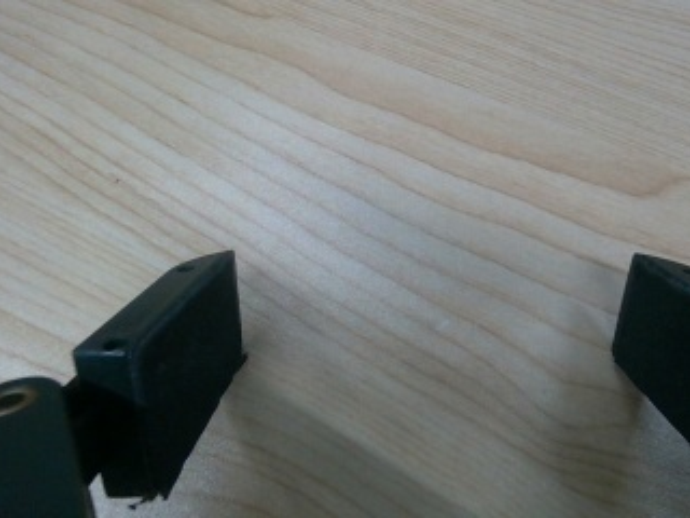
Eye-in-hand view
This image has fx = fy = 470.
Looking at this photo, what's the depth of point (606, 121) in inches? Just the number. 4.9
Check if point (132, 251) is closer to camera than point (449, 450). nope
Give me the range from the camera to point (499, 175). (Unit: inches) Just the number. 4.7
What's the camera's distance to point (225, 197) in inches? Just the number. 4.8
